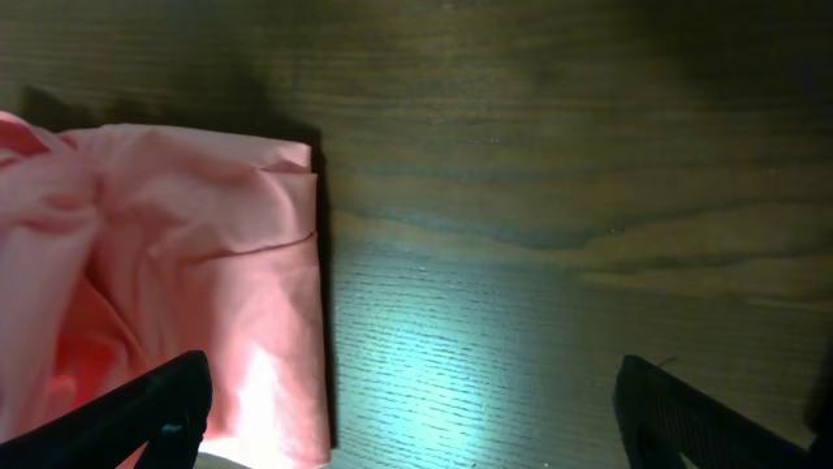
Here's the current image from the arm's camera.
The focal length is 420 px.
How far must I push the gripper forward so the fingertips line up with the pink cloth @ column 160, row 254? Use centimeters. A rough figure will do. 14
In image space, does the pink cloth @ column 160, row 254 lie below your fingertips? No.
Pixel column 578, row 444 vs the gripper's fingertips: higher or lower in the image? Lower.
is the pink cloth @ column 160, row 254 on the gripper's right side No.
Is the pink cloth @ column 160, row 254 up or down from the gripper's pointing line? down
